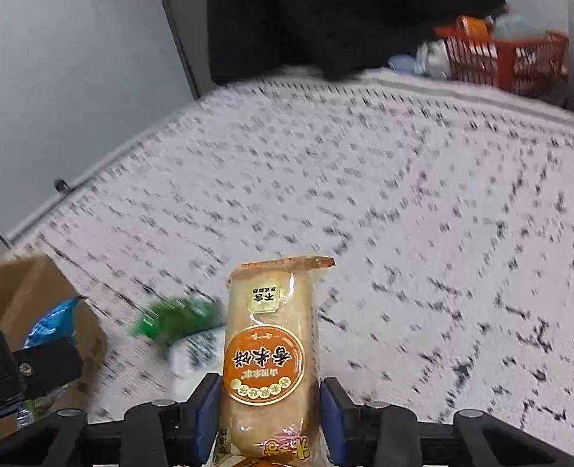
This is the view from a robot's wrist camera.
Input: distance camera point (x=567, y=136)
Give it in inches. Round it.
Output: Around 15 in.
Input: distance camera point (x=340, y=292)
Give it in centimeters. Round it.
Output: Around 29 cm.
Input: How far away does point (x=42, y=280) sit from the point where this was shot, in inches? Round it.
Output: Around 10 in.
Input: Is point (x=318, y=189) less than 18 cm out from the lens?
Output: No.
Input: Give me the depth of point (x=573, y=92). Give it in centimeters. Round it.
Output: Around 51 cm.
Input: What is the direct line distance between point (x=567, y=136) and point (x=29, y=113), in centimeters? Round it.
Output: Around 142 cm.
